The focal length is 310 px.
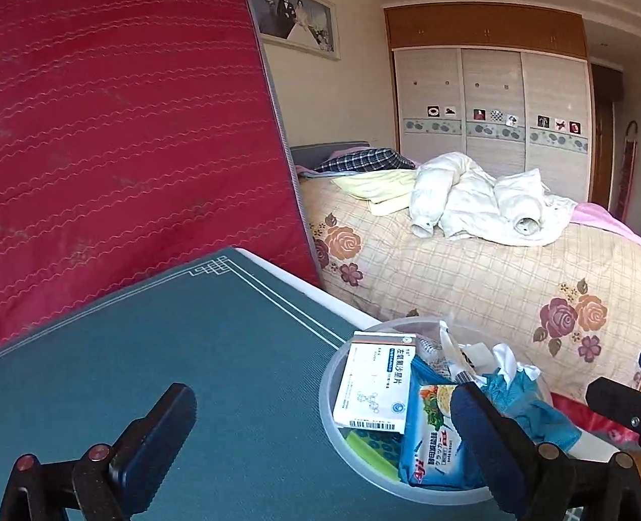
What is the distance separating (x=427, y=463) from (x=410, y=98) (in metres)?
3.823

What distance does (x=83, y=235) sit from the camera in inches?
21.59

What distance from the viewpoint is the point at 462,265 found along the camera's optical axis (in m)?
0.934

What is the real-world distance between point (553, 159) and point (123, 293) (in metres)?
3.747

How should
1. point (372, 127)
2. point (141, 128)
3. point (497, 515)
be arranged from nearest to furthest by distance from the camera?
point (497, 515), point (141, 128), point (372, 127)

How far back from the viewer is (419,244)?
1.029 m

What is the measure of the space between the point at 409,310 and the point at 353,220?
37.5 cm

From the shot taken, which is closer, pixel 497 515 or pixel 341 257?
pixel 497 515

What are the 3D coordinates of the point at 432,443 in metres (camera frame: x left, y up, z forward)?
(-0.080, -0.127, 0.183)

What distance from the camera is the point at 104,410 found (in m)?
0.266

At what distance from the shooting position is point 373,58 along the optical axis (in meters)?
2.805

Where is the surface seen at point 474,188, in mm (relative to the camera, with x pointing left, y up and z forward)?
(-582, 288, 1071)

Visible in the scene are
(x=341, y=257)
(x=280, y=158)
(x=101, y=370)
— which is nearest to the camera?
(x=101, y=370)

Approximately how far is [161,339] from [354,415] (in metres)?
0.301

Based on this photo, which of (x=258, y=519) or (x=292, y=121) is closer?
(x=258, y=519)

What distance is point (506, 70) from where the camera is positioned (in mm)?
2488

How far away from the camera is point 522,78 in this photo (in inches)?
95.35

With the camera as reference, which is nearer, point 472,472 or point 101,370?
point 472,472

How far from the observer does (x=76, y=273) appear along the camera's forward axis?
21.09 inches

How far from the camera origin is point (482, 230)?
939 millimetres

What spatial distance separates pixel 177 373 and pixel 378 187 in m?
1.000

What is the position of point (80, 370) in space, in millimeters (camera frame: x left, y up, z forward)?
(341, -142, 324)

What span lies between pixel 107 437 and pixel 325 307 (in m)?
0.336
